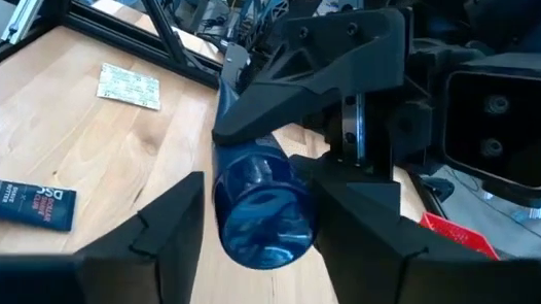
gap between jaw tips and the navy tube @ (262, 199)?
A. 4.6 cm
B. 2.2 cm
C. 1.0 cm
B. 2.2 cm

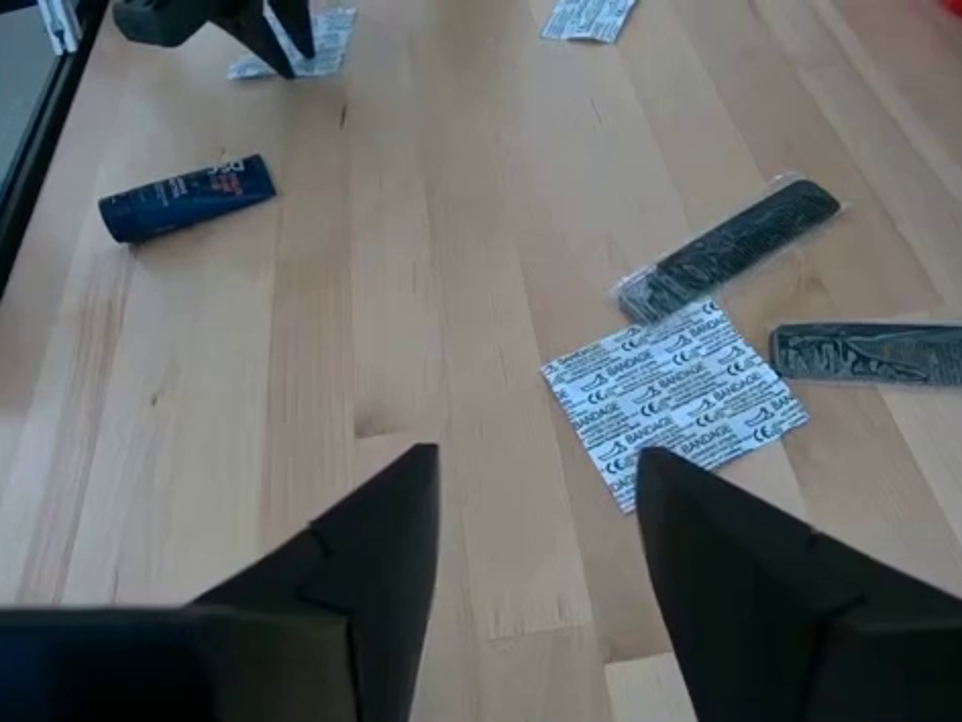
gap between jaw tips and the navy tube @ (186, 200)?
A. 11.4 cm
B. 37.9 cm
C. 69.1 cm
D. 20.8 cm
B. 37.9 cm

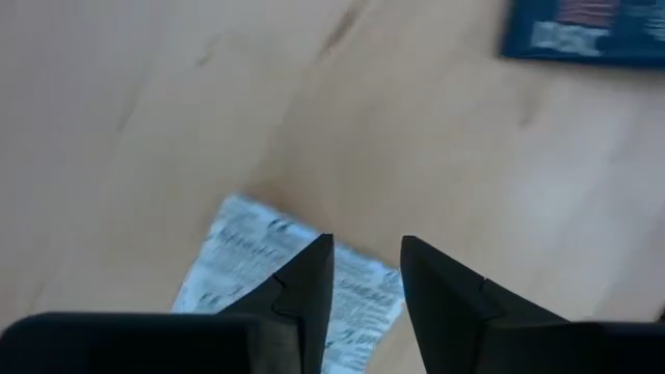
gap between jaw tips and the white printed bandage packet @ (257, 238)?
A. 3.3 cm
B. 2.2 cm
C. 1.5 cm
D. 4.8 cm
D. 4.8 cm

